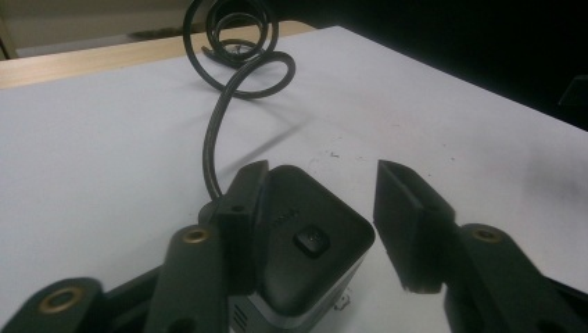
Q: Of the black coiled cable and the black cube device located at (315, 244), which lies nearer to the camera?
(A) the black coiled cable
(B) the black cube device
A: B
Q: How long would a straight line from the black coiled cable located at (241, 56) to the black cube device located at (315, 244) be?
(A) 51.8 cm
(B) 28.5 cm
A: B
